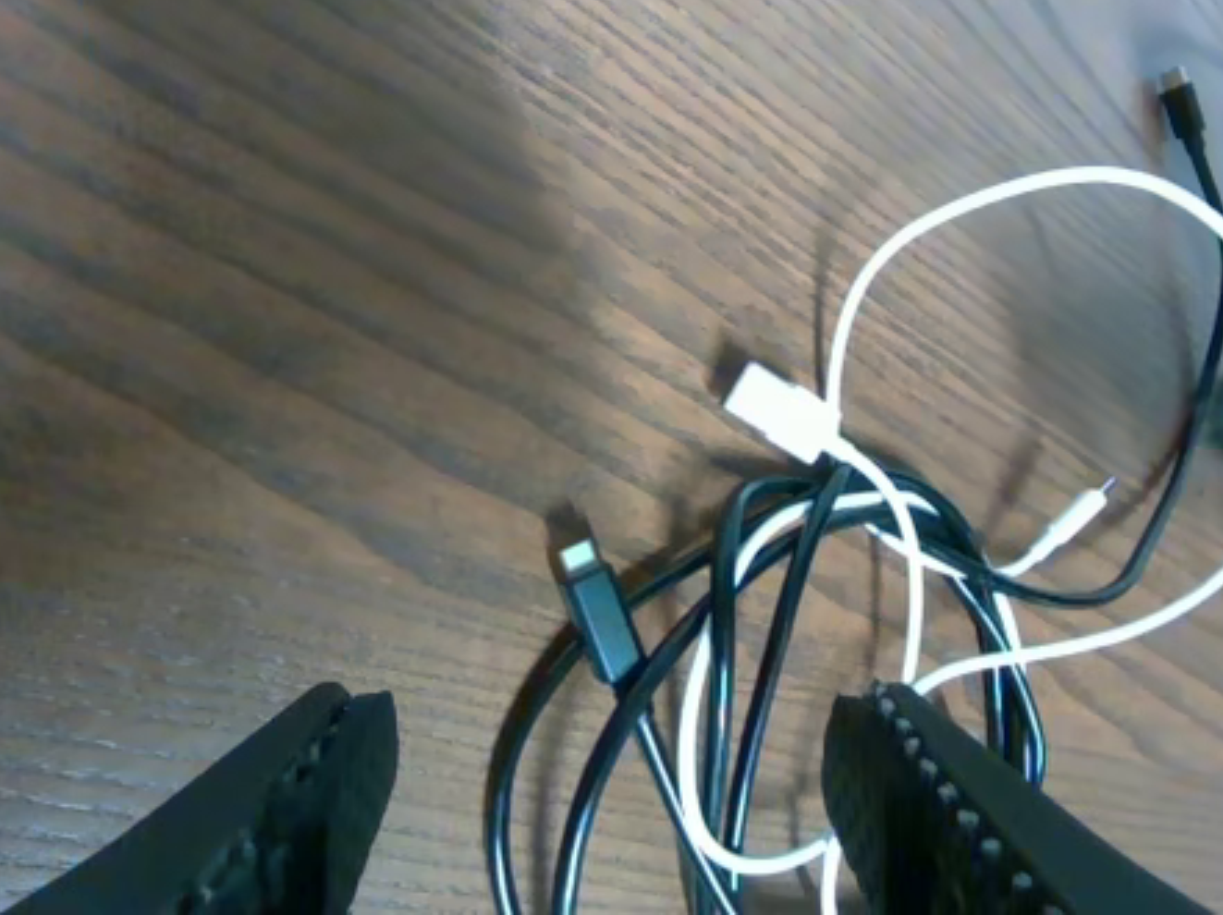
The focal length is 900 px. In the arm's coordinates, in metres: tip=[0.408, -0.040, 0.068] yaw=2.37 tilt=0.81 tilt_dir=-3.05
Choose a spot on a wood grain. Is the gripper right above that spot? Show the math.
Wood grain: pixel (267, 223)
Where the gripper would land: (360, 651)
Offset right in the picture ≈ -0.022 m
Offset up in the picture ≈ 0.074 m
Picture right, in the arm's axes = (cos(yaw), sin(yaw)) = (cos(2.37), sin(2.37)) = (-0.717, 0.697)
Picture up, in the arm's axes = (-sin(yaw), cos(yaw)) = (-0.697, -0.717)
Move = offset right × picture right + offset up × picture up = -0.022 × (-0.717, 0.697) + 0.074 × (-0.697, -0.717) = (-0.036, -0.068) m
Goal = tip + move = (0.408, -0.040) + (-0.036, -0.068) = (0.372, -0.108) m
Length of the move = √((-0.036)² + (-0.068)²) = 0.077 m
Lined up (within 0.02 m)? 0.077 ≥ 0.02, so no
